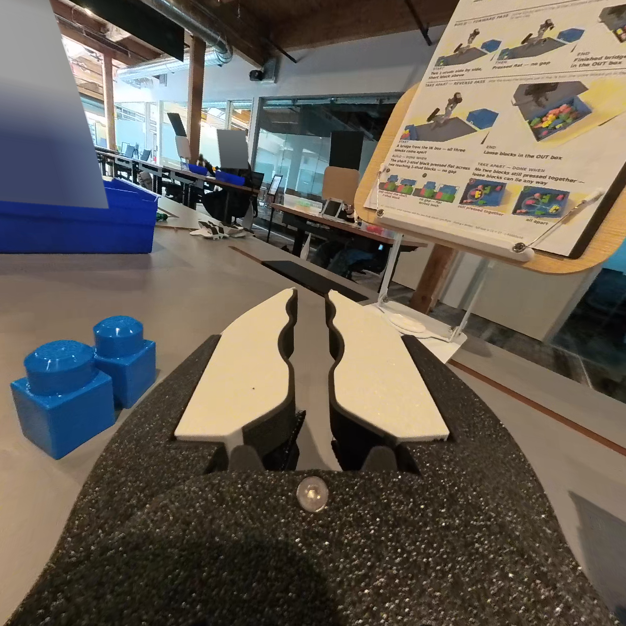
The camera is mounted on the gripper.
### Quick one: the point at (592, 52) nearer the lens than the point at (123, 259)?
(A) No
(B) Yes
B

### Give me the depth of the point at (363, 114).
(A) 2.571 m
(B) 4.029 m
B

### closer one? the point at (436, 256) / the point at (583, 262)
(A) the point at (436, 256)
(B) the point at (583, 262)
B

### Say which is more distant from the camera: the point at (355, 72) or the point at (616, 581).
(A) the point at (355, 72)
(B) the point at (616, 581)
A

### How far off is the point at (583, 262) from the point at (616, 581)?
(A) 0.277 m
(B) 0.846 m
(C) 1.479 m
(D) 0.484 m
A

